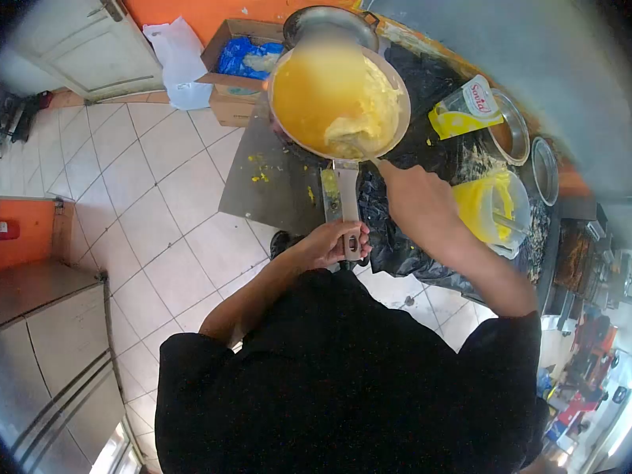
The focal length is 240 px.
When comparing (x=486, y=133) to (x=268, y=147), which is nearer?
(x=268, y=147)

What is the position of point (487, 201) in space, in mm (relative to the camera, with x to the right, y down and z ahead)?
(447, -98, 517)

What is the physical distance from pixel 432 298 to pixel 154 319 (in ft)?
6.542

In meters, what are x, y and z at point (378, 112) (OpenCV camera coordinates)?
(0.134, -0.268, 0.462)

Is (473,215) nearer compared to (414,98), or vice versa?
(473,215)

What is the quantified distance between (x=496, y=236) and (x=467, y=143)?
39.9 centimetres

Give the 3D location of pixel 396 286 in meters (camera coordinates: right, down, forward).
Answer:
(0.548, 0.333, 1.561)

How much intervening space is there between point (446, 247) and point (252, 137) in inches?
21.90

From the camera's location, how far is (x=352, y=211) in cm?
45.4

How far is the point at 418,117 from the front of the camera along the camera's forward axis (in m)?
0.679

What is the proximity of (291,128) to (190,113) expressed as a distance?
1.215 meters

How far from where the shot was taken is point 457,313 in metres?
1.599

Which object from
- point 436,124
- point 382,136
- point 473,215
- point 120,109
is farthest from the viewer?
point 120,109

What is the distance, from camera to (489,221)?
0.517 meters

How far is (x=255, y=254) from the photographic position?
1.398 meters

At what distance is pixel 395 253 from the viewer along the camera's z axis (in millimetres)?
654

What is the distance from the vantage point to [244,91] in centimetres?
93.2

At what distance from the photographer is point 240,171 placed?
615 mm

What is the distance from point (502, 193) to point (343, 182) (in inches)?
20.07

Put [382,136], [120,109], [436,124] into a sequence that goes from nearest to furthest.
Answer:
[382,136]
[436,124]
[120,109]

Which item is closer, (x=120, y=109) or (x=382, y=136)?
(x=382, y=136)

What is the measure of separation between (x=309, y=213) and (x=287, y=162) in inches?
5.98

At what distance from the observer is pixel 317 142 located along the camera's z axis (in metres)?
0.450
